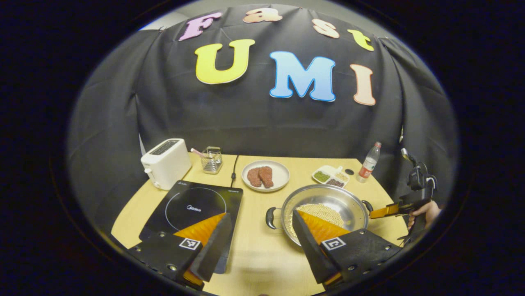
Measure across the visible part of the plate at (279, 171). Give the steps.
Real span ≈ 21.9 cm
Edge pixels: (241, 175), (289, 175)
Apparent span = 289 - 241 = 48 px
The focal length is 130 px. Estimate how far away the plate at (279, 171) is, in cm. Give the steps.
Distance from the camera = focal length × real span / apparent span = 130 × 21.9 / 48 = 59.3 cm
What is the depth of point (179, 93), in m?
0.60
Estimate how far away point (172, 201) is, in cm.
34.4
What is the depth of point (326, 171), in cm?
61.8
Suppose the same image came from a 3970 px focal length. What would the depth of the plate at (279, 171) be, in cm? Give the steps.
Distance from the camera = focal length × real span / apparent span = 3970 × 21.9 / 48 = 1811.3 cm
